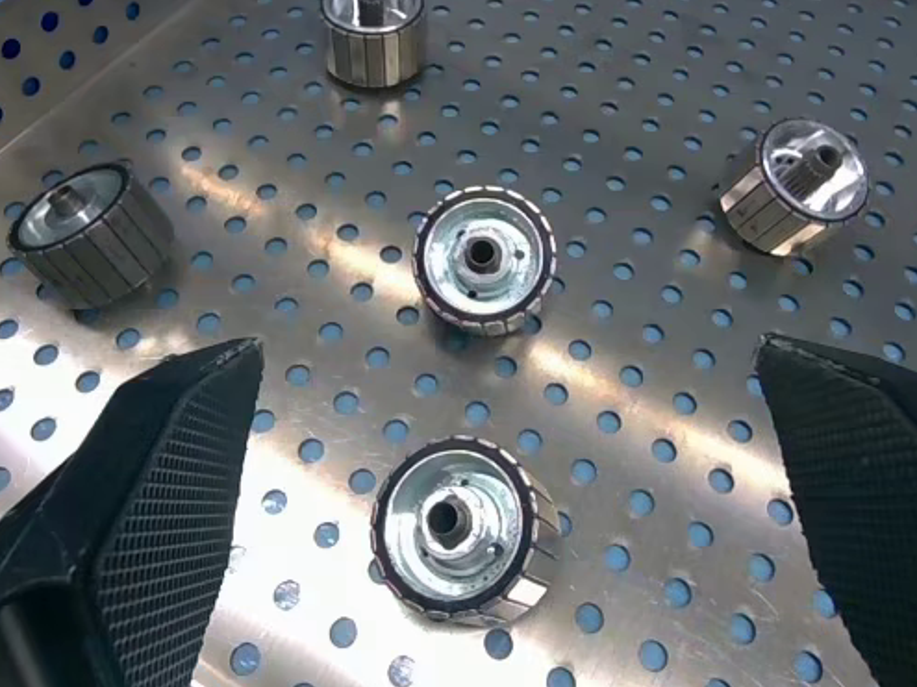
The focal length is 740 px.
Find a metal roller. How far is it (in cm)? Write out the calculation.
Location: (91, 237)
Edges: (47, 283), (142, 187)
Apparent size = √((142 − 47)² + (283 − 187)²) = 135 px
True size ≈ 3.7 cm
Distance from the camera = focal length × true size / apparent size = 740 × 3.7 / 135 = 20.3 cm
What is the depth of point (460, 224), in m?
0.213
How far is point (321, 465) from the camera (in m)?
0.199
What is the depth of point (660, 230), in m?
0.246
